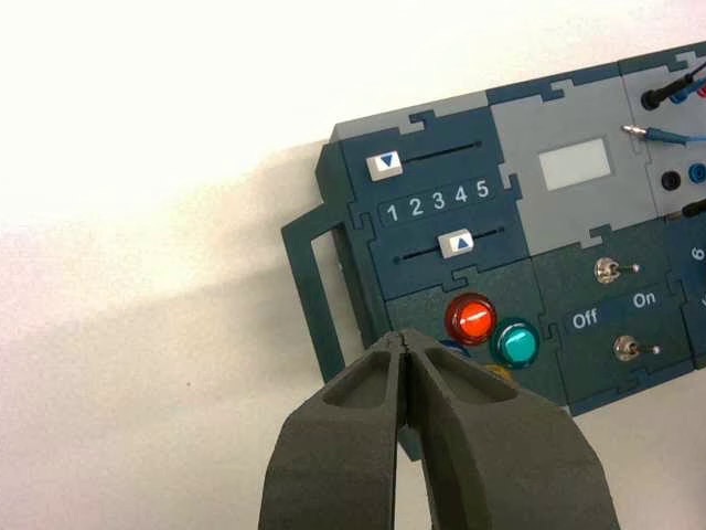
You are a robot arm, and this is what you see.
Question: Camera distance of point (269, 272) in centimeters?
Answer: 36.0

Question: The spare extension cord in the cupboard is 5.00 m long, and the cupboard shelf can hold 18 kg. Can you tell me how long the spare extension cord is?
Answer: The spare extension cord is 5.00 m long.

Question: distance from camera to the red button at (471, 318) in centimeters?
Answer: 28.8

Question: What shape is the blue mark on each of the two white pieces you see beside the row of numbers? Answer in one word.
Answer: Triangle

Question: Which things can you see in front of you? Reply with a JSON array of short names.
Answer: ["control panel", "sliders", "push buttons", "toggle switches", "handle", "cables with plugs", "blank grey screen", "white surface"]

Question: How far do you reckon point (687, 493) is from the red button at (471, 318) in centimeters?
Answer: 30.9

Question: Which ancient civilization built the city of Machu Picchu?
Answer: Machu Picchu was built by the Inca.

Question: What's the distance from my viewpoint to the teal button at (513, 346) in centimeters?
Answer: 28.9

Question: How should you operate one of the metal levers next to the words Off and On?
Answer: Push its tip gently sideways.

